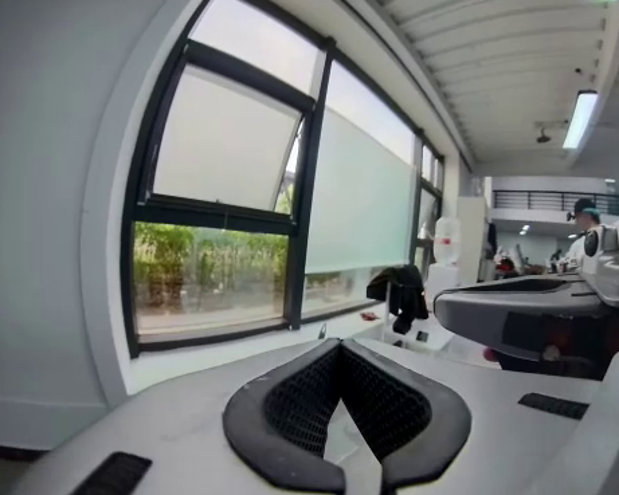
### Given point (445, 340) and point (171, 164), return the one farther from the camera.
point (445, 340)

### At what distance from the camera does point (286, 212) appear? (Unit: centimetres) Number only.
124

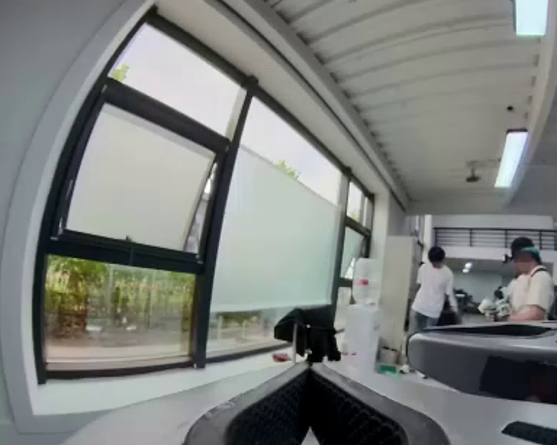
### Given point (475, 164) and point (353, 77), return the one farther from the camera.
point (475, 164)

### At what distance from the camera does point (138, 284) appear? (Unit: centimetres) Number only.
110

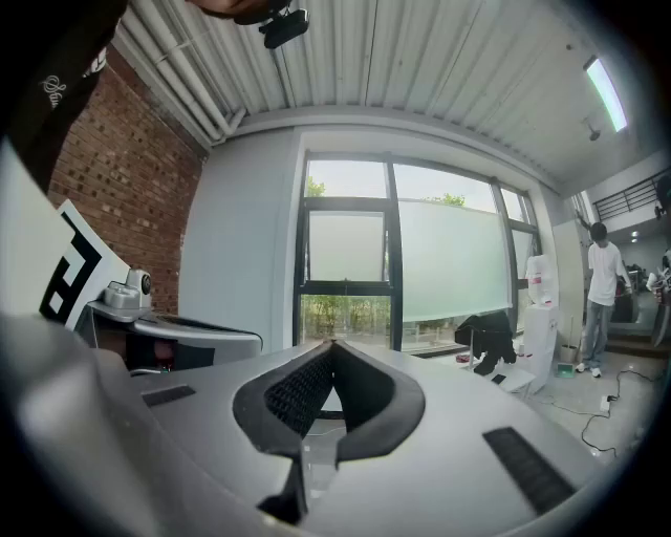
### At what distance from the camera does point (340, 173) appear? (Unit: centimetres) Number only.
153

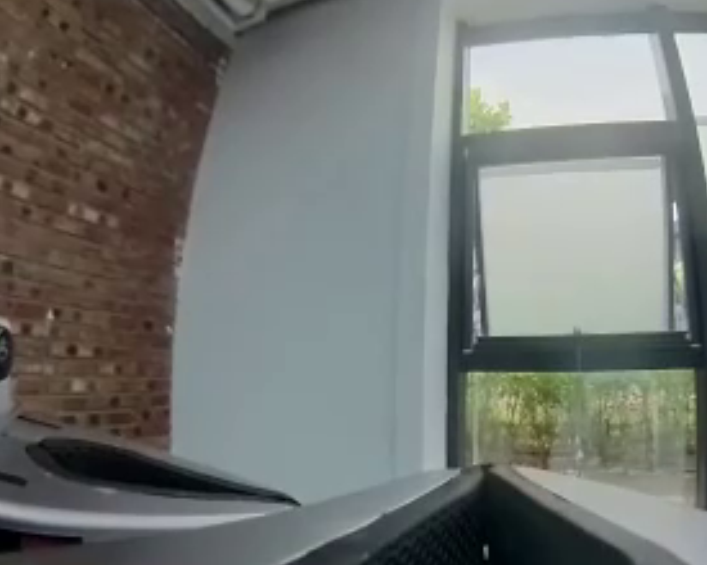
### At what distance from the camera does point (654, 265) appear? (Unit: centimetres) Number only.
111

